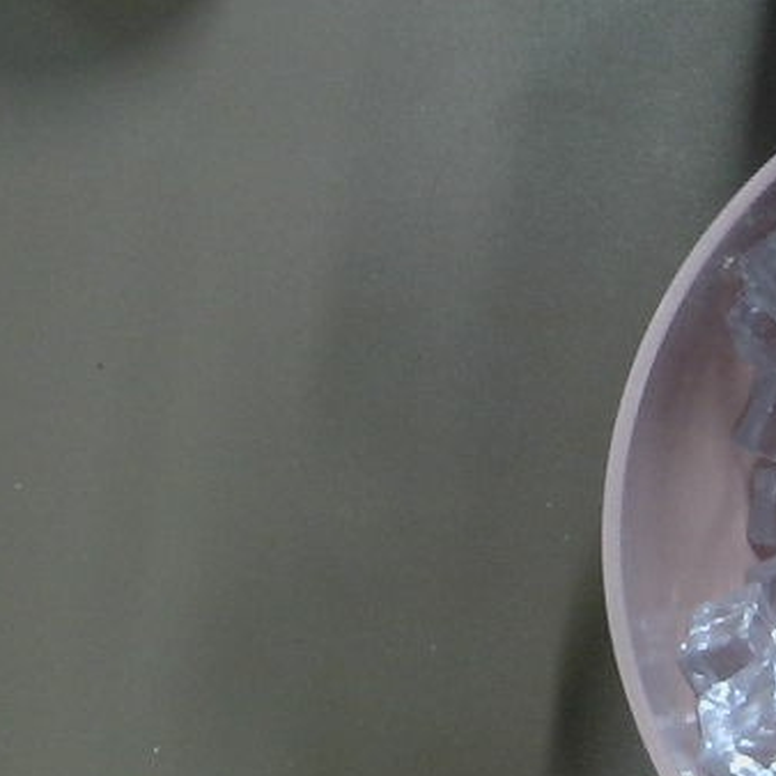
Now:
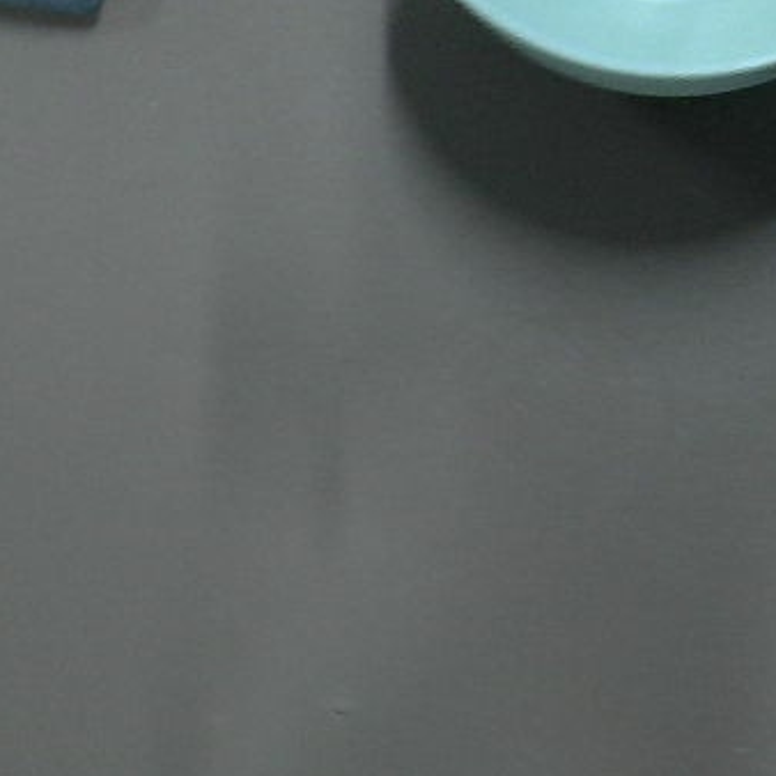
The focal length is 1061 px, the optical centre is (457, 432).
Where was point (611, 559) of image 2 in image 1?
out of view
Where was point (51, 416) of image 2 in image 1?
out of view
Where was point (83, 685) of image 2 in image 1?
out of view
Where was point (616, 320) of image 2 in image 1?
out of view
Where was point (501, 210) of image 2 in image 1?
out of view
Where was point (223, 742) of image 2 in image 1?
out of view
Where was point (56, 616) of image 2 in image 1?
out of view
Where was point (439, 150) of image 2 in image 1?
out of view
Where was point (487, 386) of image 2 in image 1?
out of view
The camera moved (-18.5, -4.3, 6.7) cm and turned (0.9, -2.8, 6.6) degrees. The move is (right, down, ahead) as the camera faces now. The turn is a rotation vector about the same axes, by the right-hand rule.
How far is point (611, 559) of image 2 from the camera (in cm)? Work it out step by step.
Same point in image 1: out of view, so can't triangulate
Estimated depth ≈ 26.9 cm
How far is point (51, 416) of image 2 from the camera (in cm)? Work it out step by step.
Same point in image 1: out of view, so can't triangulate
Estimated depth ≈ 29.5 cm
